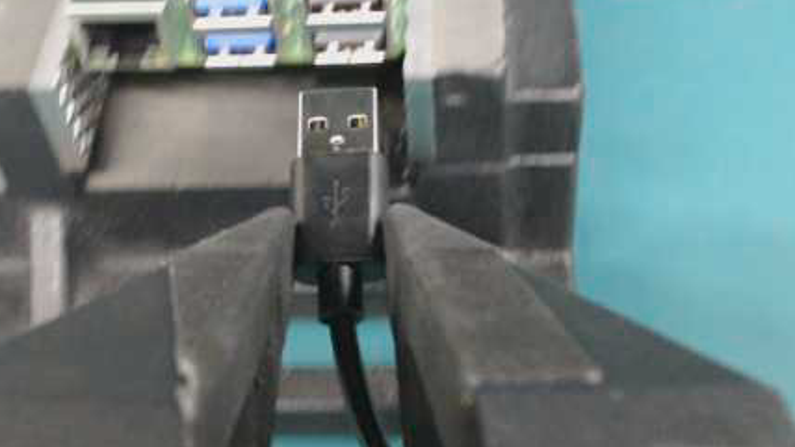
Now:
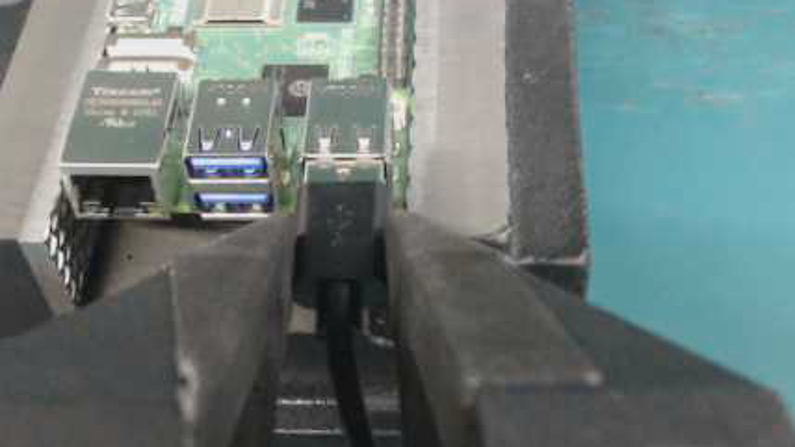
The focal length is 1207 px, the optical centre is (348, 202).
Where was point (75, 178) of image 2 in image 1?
[83, 27]
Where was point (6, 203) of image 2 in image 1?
[16, 56]
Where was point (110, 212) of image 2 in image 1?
[117, 61]
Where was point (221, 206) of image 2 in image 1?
[225, 51]
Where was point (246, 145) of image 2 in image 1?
out of view
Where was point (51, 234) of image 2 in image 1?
[60, 84]
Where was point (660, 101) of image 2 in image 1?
out of view
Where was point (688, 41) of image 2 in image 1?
out of view
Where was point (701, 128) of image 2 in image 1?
[693, 9]
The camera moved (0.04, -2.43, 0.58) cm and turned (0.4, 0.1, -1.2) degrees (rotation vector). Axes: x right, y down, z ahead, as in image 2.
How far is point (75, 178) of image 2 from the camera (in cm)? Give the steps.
Match in image 1: (83, 27)
Lens distortion: small
With the camera's turn undone = (83, 27) rotated by (-0.4, -0.1, 1.2) degrees = (85, 30)
Parallax in y = 30 - 178 = -148 px
Pixels from centre = 30 - 202 = -172 px
Depth = (focal length * move down - pixels from centre * move ahead) / parallax = (1207 * (-2.43) - (-172) * 0.58) / (-148) = (-2933.01 - (-99.76)) / (-148) = -2833.25 / (-148) = 19.1 cm
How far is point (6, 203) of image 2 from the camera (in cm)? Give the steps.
Match in image 1: (16, 56)
Lens distortion: small
With the camera's turn undone = (16, 56) rotated by (-0.4, -0.1, 1.2) degrees = (17, 58)
Parallax in y = 58 - 203 = -145 px
Pixels from centre = 58 - 202 = -144 px
Depth = (focal length * move down - pixels from centre * move ahead) / parallax = (1207 * (-2.43) - (-144) * 0.58) / (-145) = (-2933.01 - (-83.52)) / (-145) = -2849.49 / (-145) = 19.7 cm
